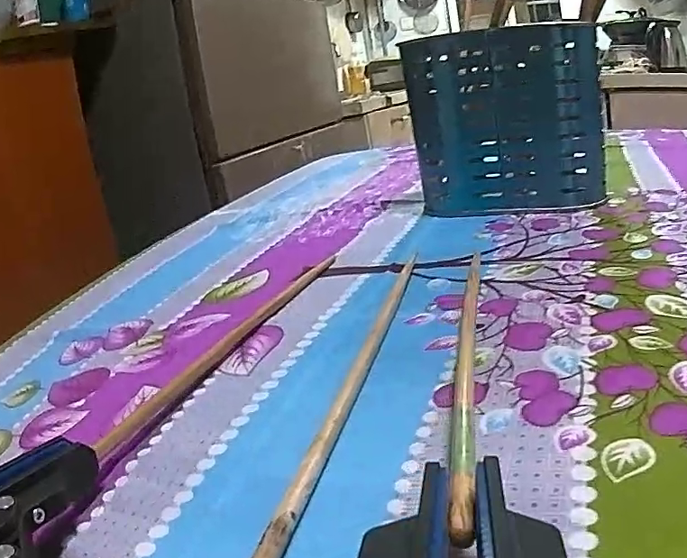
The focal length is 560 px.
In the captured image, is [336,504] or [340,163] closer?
[336,504]

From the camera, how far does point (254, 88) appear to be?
112.2cm

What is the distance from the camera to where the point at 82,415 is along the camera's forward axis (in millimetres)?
259

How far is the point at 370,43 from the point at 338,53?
1.688 feet

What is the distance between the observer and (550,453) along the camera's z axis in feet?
0.516

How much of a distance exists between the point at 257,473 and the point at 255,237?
13.16 inches

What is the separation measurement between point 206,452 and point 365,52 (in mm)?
3502

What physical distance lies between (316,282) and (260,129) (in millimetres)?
875

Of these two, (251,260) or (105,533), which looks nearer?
(105,533)

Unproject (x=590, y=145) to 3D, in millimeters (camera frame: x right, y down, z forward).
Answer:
(177, -103, 371)

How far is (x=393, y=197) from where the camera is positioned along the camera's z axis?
0.528 metres

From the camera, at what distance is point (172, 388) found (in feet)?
0.823

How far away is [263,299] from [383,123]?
180.2 centimetres

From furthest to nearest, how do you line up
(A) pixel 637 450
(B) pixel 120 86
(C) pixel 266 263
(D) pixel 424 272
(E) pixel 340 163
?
(B) pixel 120 86 > (E) pixel 340 163 > (C) pixel 266 263 > (D) pixel 424 272 > (A) pixel 637 450

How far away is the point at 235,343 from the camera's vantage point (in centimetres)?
28.9

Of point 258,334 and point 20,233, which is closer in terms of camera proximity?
point 258,334

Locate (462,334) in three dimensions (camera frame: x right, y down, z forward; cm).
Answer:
(5.0, 2.4, 23.1)

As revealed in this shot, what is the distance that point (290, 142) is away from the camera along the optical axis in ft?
4.060

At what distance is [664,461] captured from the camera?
13.8 centimetres

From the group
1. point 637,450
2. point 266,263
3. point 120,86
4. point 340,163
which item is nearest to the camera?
point 637,450

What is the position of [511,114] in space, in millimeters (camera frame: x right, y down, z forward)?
(116, -121, 376)

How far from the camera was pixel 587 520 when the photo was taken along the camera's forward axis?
0.127m

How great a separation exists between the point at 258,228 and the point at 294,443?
363 mm
